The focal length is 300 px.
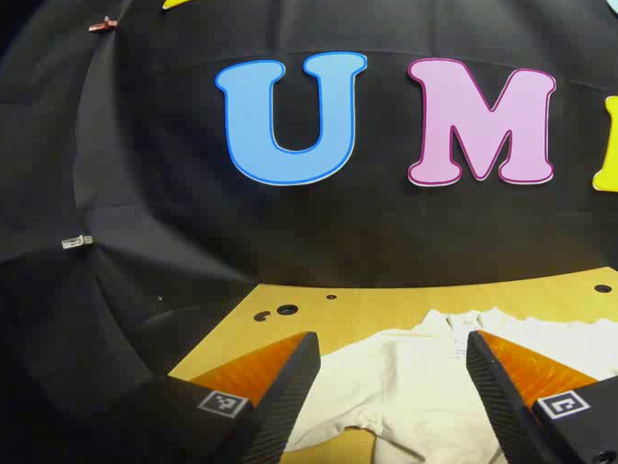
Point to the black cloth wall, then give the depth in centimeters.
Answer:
(396,219), 61.8 centimeters

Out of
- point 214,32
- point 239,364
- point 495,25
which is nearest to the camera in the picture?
point 239,364

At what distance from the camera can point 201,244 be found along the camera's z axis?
75.9 centimetres

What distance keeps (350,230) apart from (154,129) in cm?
58.1

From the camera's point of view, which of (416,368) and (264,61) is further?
(264,61)

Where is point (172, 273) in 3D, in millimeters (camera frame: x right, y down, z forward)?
(-393, 134, 752)

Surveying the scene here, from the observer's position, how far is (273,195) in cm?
65.3

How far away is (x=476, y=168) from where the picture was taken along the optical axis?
1.691 feet

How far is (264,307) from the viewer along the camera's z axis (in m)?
0.72

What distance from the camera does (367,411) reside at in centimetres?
33.1

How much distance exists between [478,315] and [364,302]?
0.27m

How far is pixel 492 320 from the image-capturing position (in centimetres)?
48.3

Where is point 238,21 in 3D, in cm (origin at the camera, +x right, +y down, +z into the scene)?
(-21.7, -53.2, 50.2)

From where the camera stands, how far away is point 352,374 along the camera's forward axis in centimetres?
43.9

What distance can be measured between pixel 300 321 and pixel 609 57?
1.08 meters

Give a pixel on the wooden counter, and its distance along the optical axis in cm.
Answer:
(360, 310), 65.1 cm

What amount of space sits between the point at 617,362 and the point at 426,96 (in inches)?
26.48

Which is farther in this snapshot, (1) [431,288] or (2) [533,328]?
(1) [431,288]

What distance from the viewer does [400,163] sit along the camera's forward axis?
0.56m
